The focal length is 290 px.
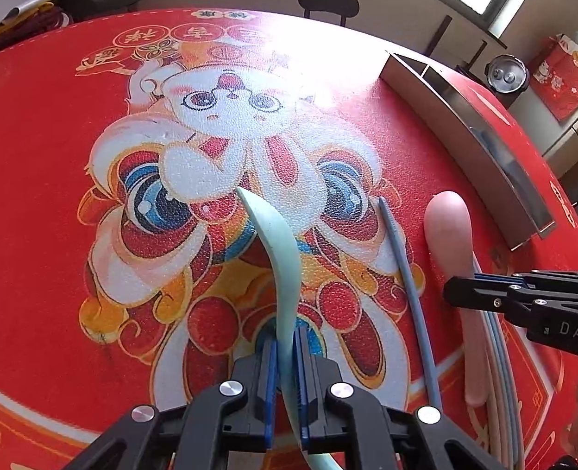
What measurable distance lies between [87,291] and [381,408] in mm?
135

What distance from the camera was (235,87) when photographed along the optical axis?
22.4 cm

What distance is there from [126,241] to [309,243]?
10.0 cm

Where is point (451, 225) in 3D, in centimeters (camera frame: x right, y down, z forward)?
(10.4, -0.8, 16.2)

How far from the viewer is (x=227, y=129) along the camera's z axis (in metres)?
0.192

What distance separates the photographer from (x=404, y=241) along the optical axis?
18.1 centimetres

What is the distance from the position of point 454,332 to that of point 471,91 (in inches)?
23.41

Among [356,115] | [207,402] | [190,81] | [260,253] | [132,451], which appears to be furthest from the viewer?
[356,115]

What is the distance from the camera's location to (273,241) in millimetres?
115

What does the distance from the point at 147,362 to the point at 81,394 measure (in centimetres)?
3.8

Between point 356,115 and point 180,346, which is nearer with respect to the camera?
point 180,346

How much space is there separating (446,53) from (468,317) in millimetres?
1673

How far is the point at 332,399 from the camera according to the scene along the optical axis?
2.84 inches

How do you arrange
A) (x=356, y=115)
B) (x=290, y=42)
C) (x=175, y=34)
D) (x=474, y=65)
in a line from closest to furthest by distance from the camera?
(x=356, y=115)
(x=175, y=34)
(x=290, y=42)
(x=474, y=65)

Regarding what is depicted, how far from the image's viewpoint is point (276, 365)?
9.5cm

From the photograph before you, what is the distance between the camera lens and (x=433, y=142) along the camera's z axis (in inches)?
10.59

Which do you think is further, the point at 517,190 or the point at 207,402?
the point at 517,190

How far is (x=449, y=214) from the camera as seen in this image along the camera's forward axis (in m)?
0.164

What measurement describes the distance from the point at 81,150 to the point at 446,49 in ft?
5.668

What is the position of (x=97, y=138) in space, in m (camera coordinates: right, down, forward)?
(-0.134, -0.072, 0.161)

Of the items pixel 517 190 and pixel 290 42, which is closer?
pixel 517 190

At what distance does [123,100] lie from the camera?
0.186 metres

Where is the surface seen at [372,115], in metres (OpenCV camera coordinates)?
(0.082, -0.119, 0.256)
